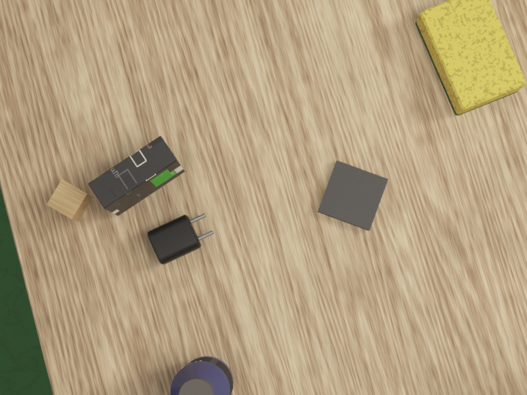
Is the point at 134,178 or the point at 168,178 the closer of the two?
the point at 134,178

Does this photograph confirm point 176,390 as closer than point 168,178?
Yes

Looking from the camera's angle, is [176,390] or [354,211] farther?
[354,211]

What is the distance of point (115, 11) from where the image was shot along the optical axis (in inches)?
36.50

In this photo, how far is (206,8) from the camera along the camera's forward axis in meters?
0.926

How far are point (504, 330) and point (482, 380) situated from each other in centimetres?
5.5

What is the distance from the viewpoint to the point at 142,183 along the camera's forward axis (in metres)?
0.830

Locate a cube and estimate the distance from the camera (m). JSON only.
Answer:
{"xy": [69, 201], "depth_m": 0.875}

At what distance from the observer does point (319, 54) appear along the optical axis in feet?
3.014

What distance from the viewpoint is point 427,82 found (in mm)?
914

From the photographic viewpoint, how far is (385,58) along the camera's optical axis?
917 mm

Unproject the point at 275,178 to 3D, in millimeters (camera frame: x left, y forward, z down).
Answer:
(-12, 904, -19)

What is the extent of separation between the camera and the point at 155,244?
87.4cm

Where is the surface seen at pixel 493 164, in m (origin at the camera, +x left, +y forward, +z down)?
(-0.236, 0.903, -0.033)

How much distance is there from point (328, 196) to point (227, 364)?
19.7 centimetres

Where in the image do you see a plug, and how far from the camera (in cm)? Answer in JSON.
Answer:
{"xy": [176, 239], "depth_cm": 87.4}

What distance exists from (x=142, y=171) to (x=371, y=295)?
262mm

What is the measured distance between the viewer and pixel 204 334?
887 millimetres

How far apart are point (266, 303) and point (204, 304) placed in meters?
0.063
